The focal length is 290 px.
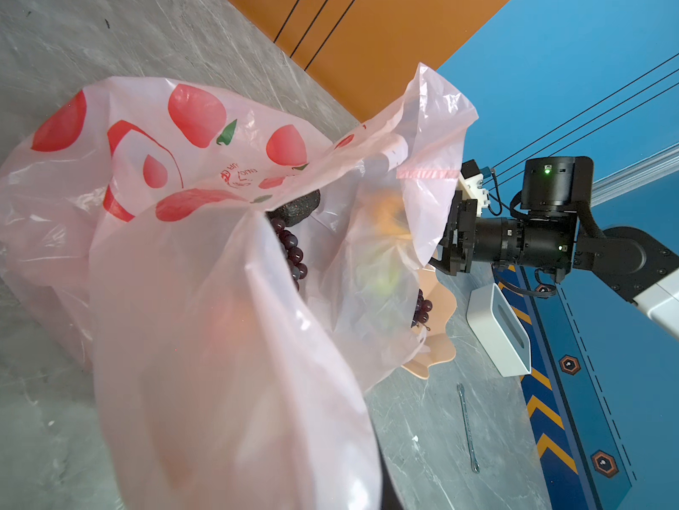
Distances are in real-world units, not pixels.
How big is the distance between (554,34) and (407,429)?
2.363 ft

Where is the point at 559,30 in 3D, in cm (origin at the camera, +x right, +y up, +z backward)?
(42.4, 40.3, -52.3)

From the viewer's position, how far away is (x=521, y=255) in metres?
0.347

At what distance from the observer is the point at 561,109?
0.637 m

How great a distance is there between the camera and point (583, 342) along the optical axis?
2.337ft

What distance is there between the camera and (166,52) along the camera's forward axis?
0.374m

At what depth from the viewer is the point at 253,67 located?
47.6cm

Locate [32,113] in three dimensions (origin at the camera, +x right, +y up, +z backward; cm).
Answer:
(-26.6, 11.5, -25.7)

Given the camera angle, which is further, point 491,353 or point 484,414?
point 491,353

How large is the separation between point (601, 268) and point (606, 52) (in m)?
0.541

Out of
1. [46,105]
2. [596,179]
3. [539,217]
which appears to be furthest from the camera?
[596,179]

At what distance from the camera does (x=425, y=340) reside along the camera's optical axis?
0.468 meters

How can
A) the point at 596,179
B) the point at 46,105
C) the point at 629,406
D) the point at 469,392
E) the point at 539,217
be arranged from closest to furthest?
the point at 46,105
the point at 539,217
the point at 469,392
the point at 629,406
the point at 596,179

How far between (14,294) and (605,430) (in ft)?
3.271

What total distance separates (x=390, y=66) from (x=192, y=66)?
382 millimetres

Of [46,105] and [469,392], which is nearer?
[46,105]

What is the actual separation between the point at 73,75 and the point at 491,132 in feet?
2.532

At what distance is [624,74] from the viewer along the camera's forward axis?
570 millimetres

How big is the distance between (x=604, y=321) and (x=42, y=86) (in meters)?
1.080

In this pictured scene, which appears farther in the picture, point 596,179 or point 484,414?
point 596,179

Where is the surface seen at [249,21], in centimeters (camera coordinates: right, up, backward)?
(-16.8, 41.3, -53.9)

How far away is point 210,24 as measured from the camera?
44.6 centimetres

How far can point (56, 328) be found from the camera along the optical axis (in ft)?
0.709
